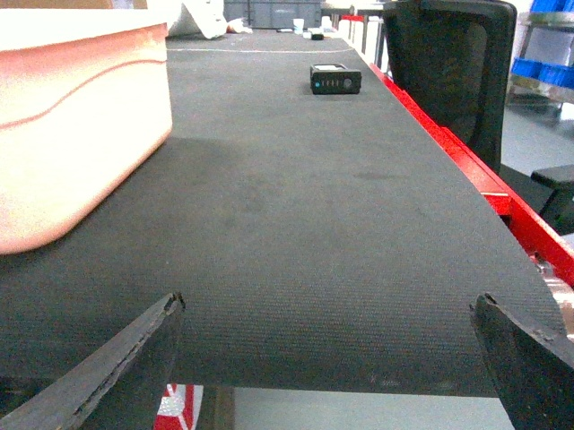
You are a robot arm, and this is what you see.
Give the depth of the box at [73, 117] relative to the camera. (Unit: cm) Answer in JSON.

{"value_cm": 25.6}

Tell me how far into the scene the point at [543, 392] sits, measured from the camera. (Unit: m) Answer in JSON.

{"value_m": 0.074}

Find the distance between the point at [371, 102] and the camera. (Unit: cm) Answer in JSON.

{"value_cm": 68.9}

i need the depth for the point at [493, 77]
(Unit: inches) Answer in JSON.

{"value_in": 29.8}

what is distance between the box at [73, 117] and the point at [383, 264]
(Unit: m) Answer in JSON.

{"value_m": 0.247}

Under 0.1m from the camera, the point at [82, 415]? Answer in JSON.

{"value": true}

